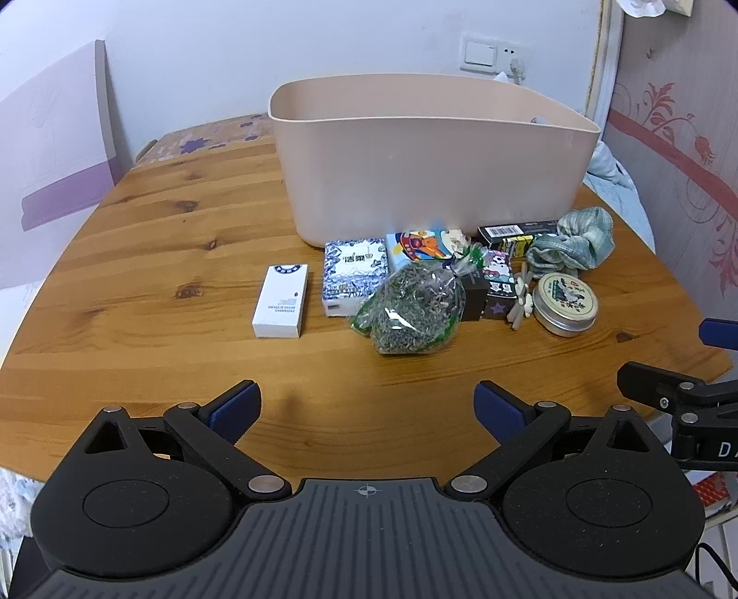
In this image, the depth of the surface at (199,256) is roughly 29.7cm.
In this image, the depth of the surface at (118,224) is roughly 35.5cm.
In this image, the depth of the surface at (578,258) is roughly 21.9cm.
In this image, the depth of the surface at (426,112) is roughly 38.3cm.
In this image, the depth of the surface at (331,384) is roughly 20.5cm.
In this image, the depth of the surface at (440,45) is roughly 58.4cm.
